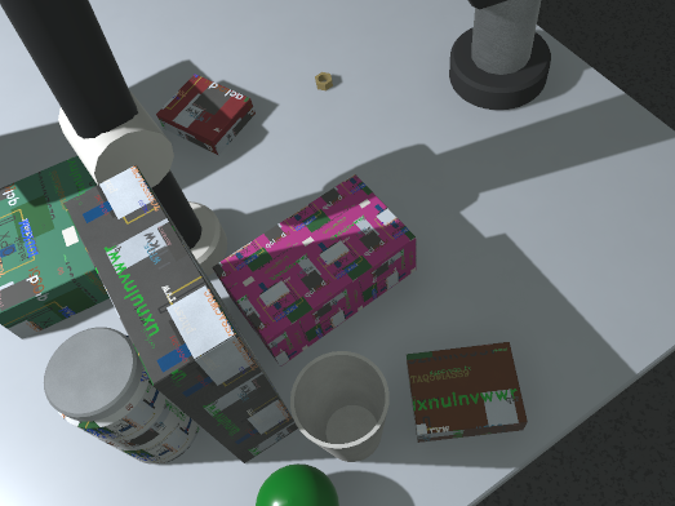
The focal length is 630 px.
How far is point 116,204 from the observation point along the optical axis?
17.31 inches

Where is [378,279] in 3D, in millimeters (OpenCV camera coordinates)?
(39, 25, 594)

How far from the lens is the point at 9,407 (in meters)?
0.611

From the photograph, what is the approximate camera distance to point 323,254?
22.79 inches

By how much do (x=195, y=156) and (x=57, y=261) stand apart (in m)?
0.199

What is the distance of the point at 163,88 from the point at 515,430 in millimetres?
578

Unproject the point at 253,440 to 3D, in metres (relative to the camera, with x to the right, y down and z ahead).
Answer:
(-0.070, 0.156, 0.527)

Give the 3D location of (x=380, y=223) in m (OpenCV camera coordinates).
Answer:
(0.040, -0.027, 0.588)

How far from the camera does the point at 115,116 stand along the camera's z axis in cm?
47.5

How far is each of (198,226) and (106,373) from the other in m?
0.215

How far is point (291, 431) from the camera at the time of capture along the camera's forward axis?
22.12 inches

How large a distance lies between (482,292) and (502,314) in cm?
3.0

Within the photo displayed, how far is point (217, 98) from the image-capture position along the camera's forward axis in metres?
0.745

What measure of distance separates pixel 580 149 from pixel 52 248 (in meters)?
0.556

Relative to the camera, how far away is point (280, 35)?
826 mm

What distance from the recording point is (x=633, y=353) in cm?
56.5

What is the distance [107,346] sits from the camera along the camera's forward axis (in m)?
0.463
